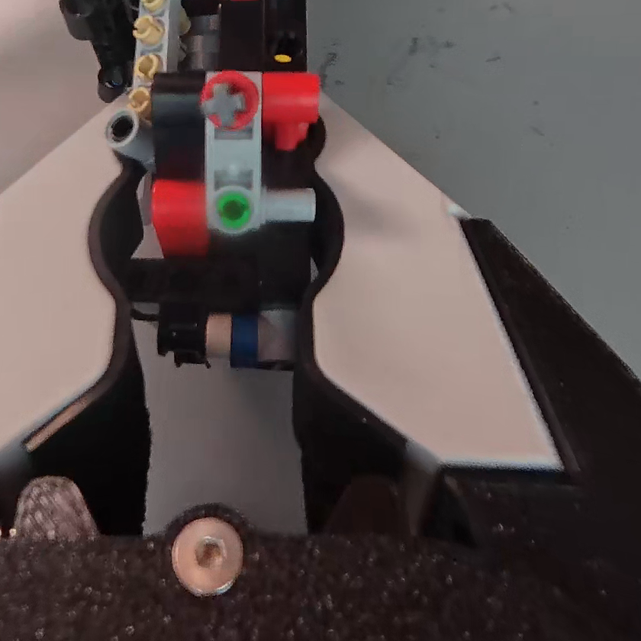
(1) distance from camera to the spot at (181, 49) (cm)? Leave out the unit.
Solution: 10.7
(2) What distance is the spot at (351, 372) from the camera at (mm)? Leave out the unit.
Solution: 77
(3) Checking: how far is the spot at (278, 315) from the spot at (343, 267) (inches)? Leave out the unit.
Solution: 0.7
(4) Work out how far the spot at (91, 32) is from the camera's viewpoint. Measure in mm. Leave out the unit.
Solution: 116
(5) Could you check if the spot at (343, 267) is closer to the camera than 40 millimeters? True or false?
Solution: false
